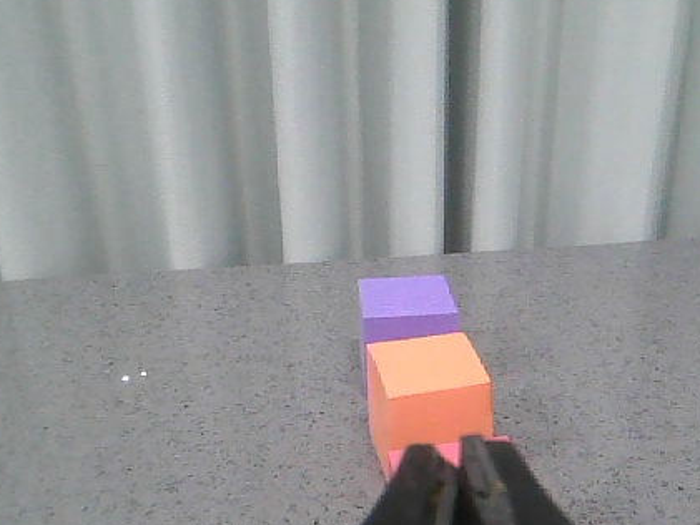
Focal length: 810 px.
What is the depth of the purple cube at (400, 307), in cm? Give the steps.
True span: about 6.1 cm
Edge pixels: (360, 311), (455, 304)
Span in pixels = sqrt((455 - 360)^2 + (311 - 304)^2) = 95 px
Distance = focal length * true span / span in pixels = 810 * 6.1 / 95 = 52.0 cm
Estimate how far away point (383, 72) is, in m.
0.696
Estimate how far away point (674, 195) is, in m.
0.825
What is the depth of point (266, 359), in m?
0.576
